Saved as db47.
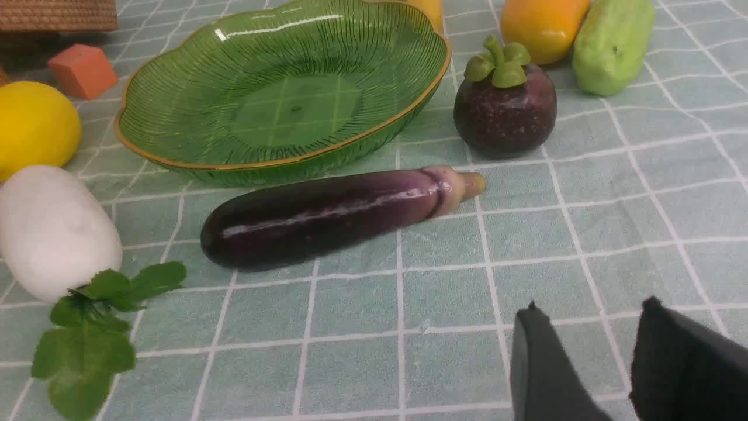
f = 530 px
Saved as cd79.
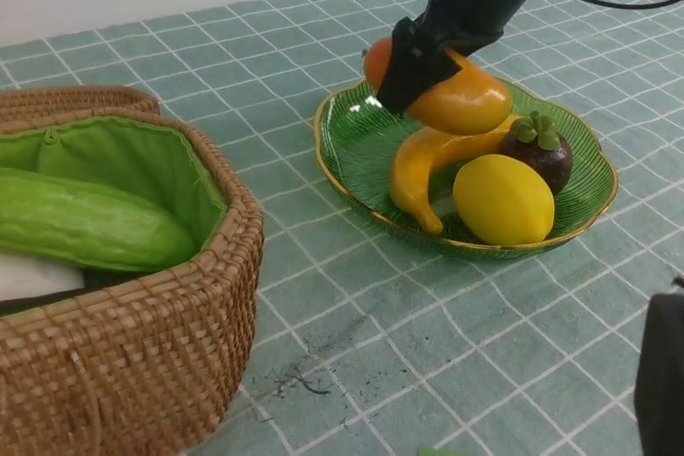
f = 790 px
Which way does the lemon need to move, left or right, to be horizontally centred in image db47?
Right

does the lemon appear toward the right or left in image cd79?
Right

